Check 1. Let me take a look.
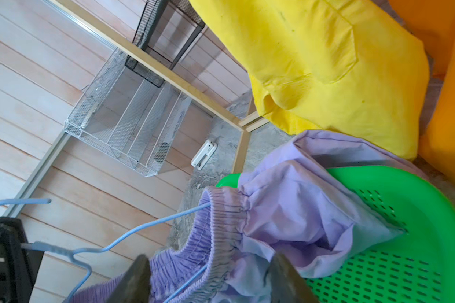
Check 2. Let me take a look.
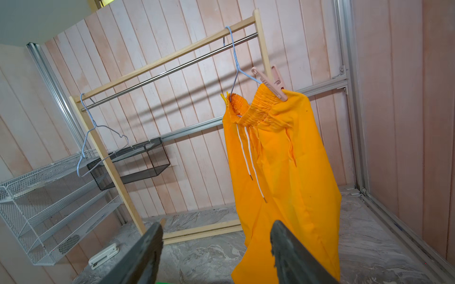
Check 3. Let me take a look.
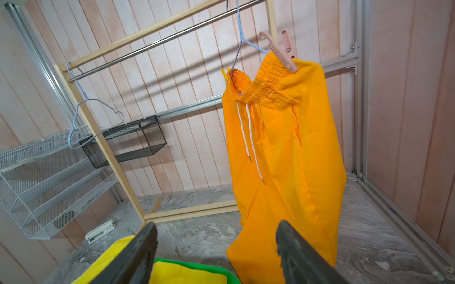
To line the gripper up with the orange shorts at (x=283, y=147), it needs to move 13.5 cm to the right.
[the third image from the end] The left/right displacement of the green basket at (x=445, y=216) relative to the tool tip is 16.3 cm to the right.
